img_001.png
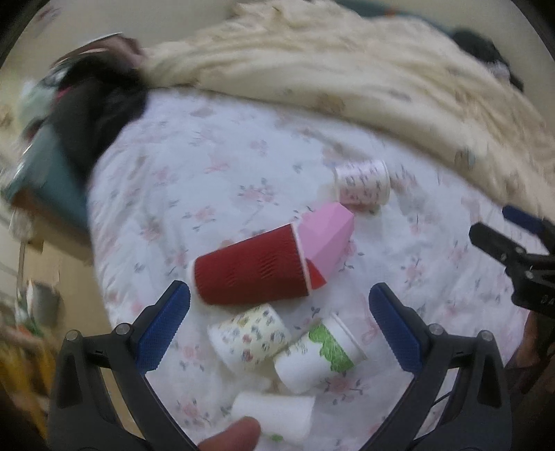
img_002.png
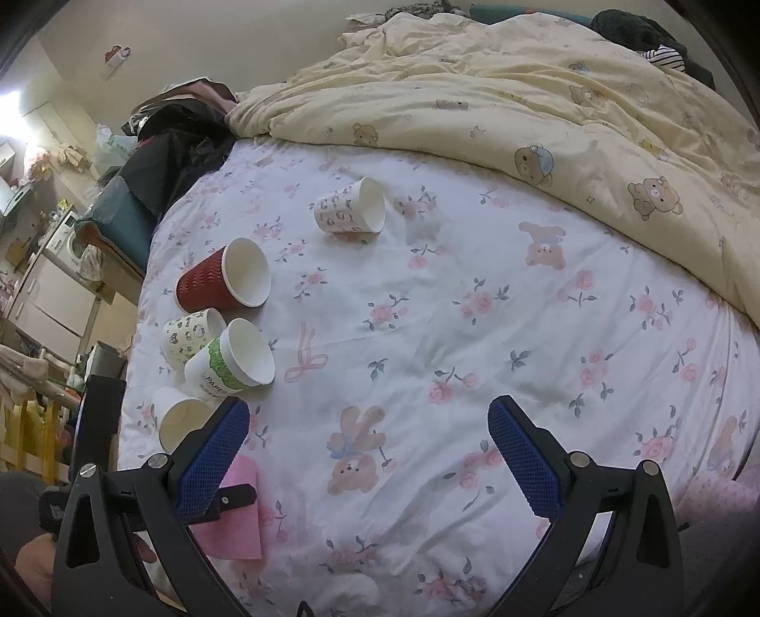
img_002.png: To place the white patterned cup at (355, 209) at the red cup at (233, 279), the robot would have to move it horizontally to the left in the image.
